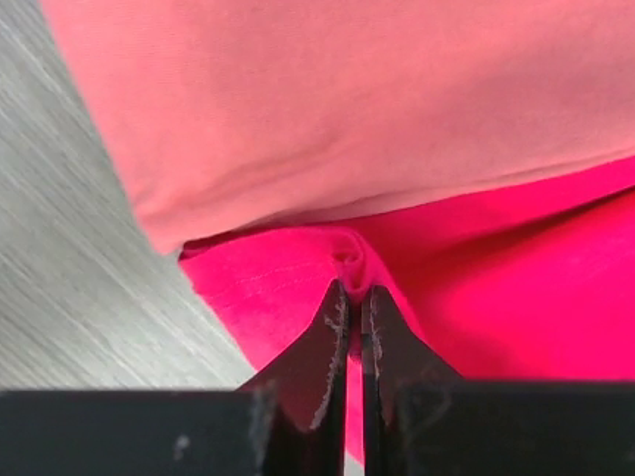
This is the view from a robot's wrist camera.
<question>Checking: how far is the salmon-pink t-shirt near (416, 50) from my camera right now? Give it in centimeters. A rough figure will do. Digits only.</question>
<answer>14</answer>
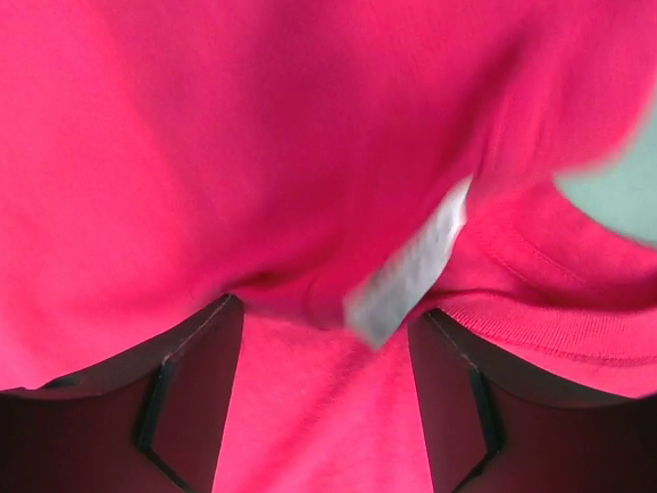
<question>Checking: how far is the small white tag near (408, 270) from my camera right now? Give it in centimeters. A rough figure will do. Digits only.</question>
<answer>13</answer>
